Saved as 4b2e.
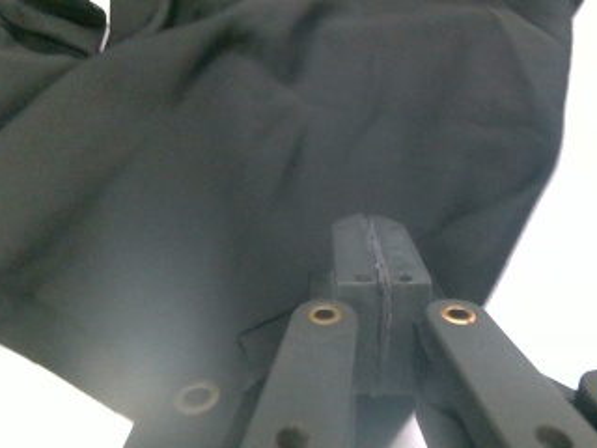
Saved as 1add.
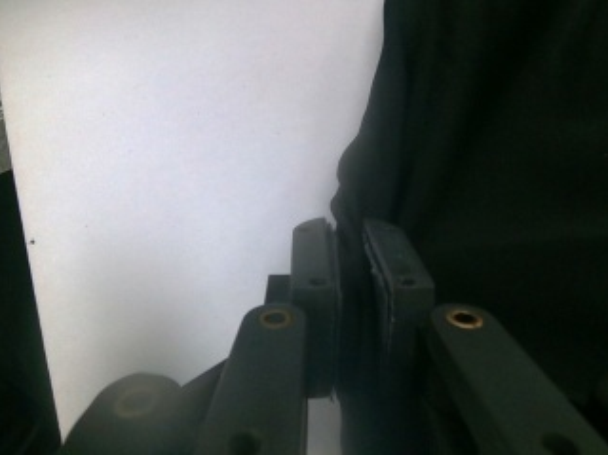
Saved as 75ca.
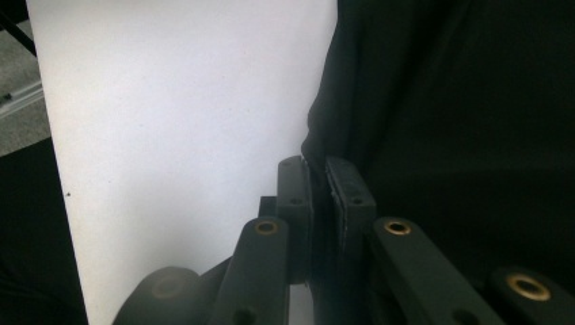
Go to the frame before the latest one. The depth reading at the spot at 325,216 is 11.8 cm.
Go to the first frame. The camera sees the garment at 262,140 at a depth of 14.1 cm.
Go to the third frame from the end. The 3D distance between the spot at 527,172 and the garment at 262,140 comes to 9.1 cm.
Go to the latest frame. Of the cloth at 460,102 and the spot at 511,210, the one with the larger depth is the cloth at 460,102.
